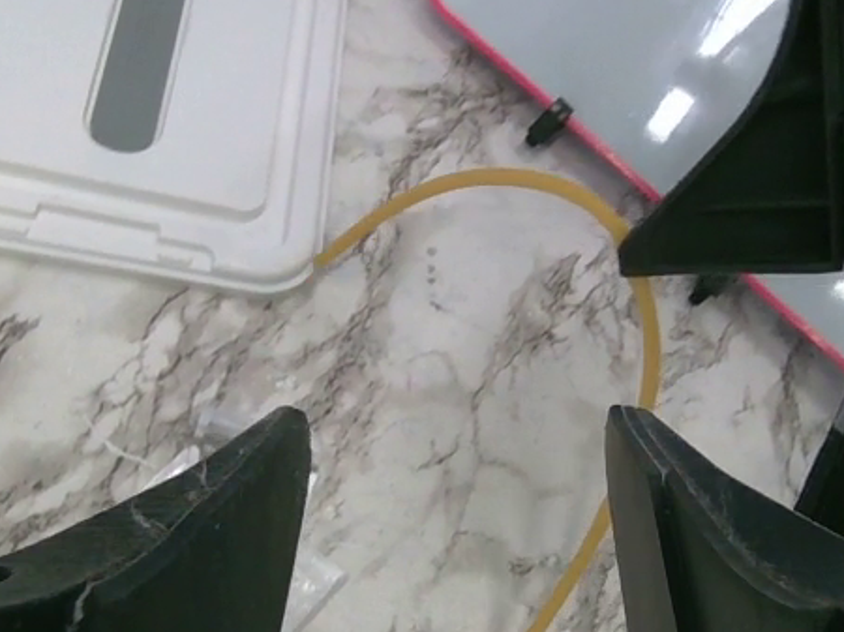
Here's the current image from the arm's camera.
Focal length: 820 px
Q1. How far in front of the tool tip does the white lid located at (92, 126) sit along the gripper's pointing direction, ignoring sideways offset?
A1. 259 millimetres.

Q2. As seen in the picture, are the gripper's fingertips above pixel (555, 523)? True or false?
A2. True.

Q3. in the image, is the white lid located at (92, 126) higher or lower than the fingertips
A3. Higher.

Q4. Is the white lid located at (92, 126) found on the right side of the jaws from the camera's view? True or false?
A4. False.

